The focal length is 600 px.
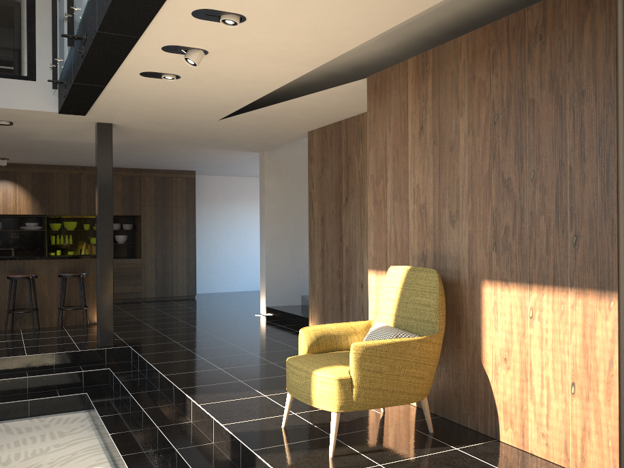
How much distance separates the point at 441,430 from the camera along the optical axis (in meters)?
4.09

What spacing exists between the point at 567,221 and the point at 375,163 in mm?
2021

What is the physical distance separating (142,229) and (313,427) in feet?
29.2

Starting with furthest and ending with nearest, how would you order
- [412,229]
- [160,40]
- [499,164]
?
[412,229]
[160,40]
[499,164]

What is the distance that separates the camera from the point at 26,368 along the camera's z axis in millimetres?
6714

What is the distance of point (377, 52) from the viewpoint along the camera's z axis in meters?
5.59

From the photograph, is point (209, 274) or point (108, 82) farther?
point (209, 274)

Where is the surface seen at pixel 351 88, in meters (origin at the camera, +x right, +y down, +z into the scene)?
(0.37, -1.36, 5.65)

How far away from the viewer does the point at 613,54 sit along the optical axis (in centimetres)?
315

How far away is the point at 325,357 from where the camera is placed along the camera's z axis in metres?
3.96

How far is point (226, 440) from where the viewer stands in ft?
13.6

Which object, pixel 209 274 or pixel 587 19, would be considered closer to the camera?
pixel 587 19

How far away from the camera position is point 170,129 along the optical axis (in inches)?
304

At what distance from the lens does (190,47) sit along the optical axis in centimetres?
436

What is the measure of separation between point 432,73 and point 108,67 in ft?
8.31

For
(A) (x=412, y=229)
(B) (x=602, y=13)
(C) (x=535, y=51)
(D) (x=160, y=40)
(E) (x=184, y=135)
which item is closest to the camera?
(B) (x=602, y=13)

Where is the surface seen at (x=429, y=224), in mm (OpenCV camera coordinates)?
(872, -71, 4494)

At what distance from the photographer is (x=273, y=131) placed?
8003 millimetres

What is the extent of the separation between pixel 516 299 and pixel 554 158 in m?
0.89

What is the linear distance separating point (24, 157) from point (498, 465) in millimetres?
9565

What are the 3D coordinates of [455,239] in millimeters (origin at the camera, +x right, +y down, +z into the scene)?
(1004, 38, 4242)

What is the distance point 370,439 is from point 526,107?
2304 millimetres

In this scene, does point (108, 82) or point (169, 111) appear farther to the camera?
point (169, 111)
